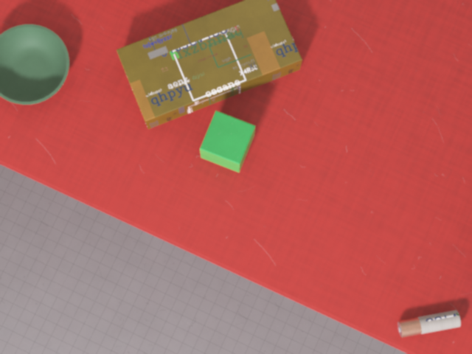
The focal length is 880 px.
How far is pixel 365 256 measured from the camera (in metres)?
0.974

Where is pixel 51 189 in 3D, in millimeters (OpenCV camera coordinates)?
(-338, 24, 1604)

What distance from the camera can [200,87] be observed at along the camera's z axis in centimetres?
97.1

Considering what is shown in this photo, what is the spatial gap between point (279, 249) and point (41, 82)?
33.1 centimetres

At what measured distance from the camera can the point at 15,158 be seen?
992mm

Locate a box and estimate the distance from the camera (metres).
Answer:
(209, 60), 0.977 metres

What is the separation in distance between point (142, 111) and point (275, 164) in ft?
0.527

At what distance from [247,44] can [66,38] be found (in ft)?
0.700

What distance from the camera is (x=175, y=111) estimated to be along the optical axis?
0.975 meters

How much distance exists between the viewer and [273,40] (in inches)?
38.66

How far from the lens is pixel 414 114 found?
1.006m

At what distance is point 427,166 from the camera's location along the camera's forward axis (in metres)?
0.994

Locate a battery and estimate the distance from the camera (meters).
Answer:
(428,324), 0.942 meters

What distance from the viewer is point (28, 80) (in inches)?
39.60

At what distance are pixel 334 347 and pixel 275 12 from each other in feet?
2.486

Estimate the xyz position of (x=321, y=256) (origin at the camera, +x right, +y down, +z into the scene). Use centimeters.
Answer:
(9.4, 8.8, 97.4)
